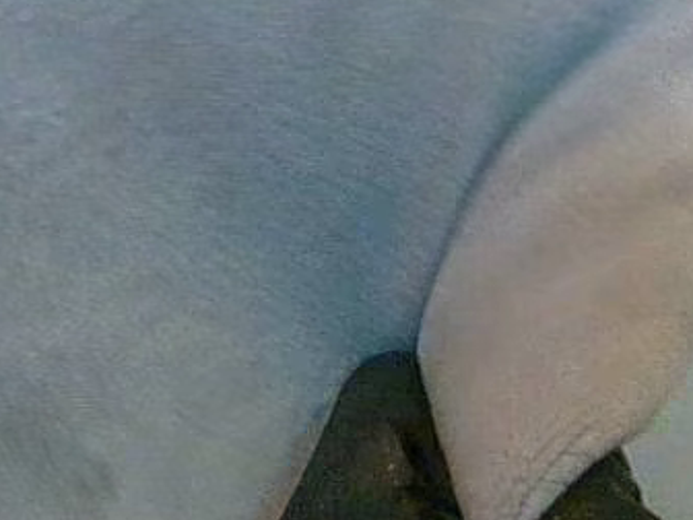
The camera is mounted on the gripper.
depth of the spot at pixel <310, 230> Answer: 93 millimeters
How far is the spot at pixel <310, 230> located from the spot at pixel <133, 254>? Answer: 19 millimeters
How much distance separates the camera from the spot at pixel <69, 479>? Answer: 85 millimeters
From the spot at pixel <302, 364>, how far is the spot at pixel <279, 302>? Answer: 7 millimeters
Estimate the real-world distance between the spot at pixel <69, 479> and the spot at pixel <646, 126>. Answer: 69 millimeters
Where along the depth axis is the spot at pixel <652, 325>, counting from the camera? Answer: 76 millimeters
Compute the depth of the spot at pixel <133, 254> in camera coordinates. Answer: 87 millimeters
